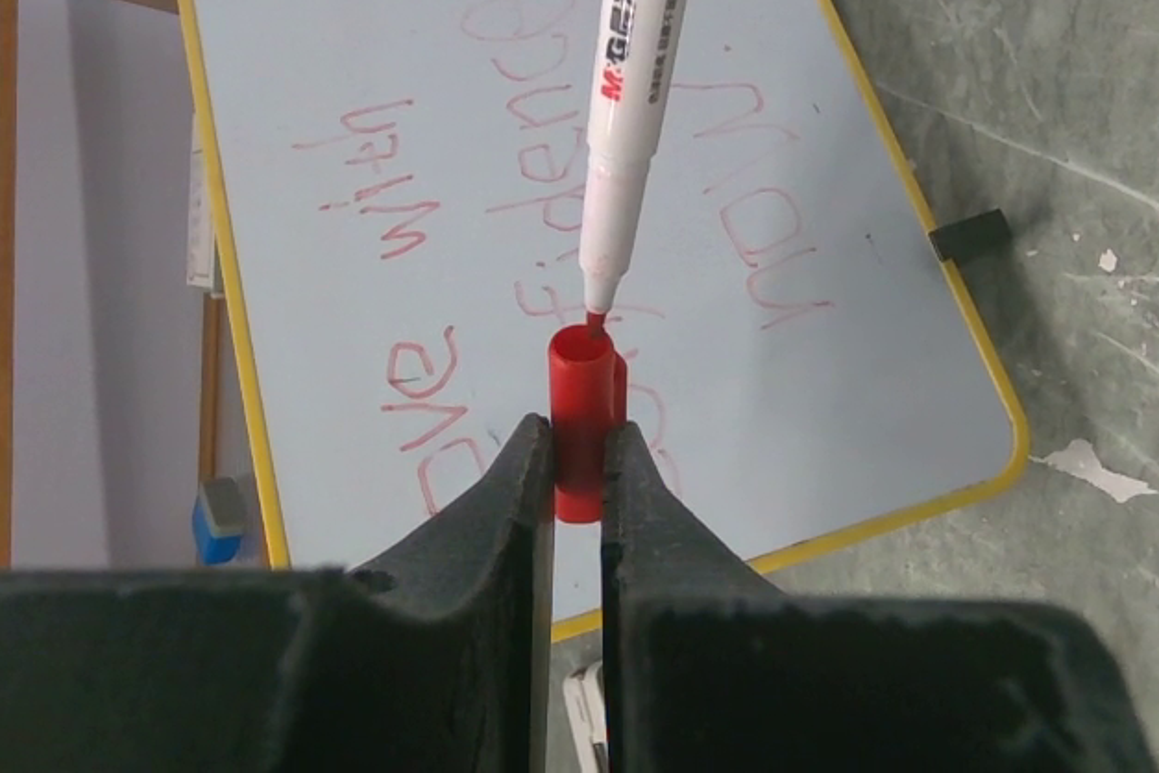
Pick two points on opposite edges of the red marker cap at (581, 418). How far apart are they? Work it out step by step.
True span ≈ 1.3 cm
Edge pixels: (550, 420), (624, 417)
Span in the image = sqrt((624 - 550)^2 + (420 - 417)^2) = 74 px
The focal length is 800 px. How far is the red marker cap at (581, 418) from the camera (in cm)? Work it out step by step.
Distance = focal length * true span / span in the image = 800 * 1.3 / 74 = 14.1 cm
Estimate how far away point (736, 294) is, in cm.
31.4
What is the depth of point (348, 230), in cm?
31.2
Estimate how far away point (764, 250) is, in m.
0.321
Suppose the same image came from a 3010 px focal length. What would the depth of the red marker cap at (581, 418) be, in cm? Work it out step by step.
Distance = focal length * true span / span in the image = 3010 * 1.3 / 74 = 52.9 cm
